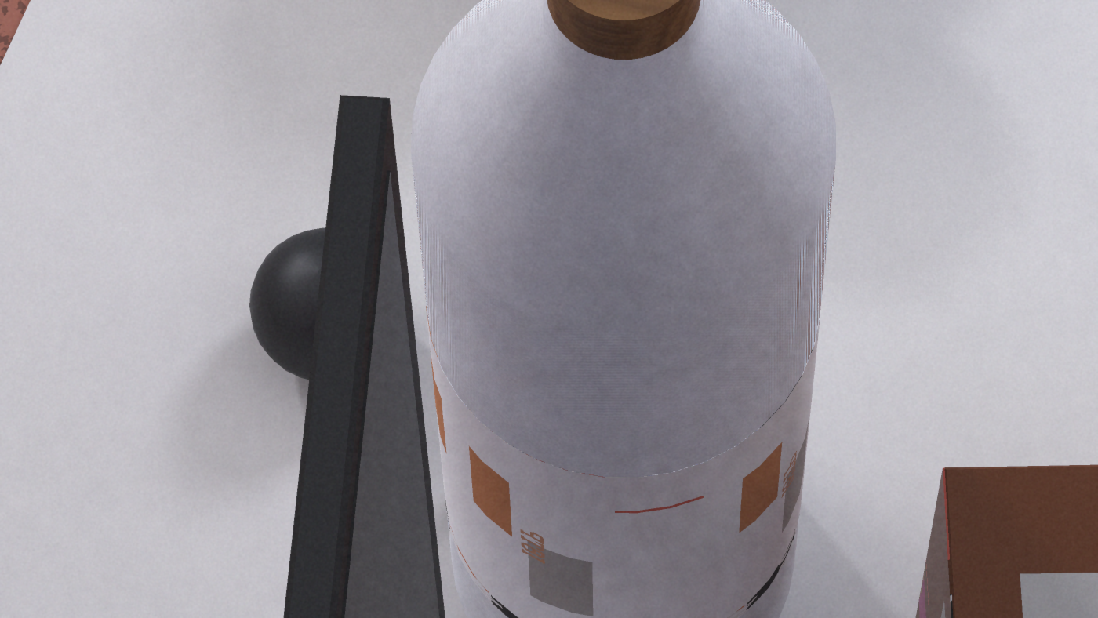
Looking at this photo, would you say pixel 730,511 is nearer to the camera than pixel 260,181? Return JSON.
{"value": true}
Camera-to-pixel 602,503 range (mm)? Return JSON.
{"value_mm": 946}
Work out how far pixel 16,428 is from the camera's viewpoint. (Unit: mm) Return JSON.
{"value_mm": 1107}
Is the separation between pixel 242,442 and the camera under 500 mm? Return JSON.
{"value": false}
